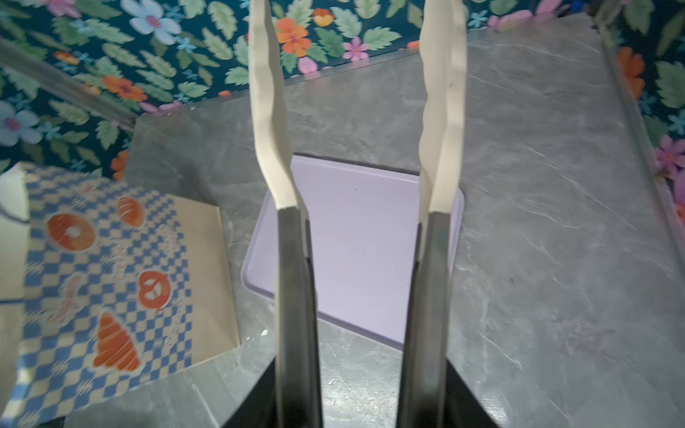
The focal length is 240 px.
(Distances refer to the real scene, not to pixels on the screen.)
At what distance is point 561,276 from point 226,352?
58.2 centimetres

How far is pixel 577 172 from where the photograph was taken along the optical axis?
1.241 ft

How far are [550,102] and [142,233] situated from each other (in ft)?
2.257

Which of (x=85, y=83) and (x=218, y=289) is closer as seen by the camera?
(x=218, y=289)

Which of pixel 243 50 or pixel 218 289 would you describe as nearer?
pixel 218 289

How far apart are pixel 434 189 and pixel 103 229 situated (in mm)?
432

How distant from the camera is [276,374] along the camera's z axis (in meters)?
0.064

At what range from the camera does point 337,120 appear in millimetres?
517

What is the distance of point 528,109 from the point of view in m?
0.421

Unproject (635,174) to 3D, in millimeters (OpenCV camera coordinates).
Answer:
(414, -45, 357)

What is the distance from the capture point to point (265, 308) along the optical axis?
45.7cm

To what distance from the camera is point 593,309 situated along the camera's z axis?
0.332m

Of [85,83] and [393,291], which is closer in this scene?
[393,291]

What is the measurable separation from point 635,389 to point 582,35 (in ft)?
1.721

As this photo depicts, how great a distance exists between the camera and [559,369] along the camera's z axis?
326 mm

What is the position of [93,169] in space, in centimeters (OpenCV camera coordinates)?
(-72.7, -9.6, 65.6)

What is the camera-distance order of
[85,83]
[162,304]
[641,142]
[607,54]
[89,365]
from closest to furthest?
[89,365]
[162,304]
[641,142]
[607,54]
[85,83]

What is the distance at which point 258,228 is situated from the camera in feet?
1.630

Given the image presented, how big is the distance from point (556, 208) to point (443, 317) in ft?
1.370

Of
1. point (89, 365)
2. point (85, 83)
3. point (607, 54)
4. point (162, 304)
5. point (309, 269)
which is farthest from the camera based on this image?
point (85, 83)

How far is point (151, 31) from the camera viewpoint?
487mm

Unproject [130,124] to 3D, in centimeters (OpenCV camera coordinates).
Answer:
(-69.3, -23.3, 72.6)

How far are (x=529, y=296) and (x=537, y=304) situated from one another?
0.013 meters
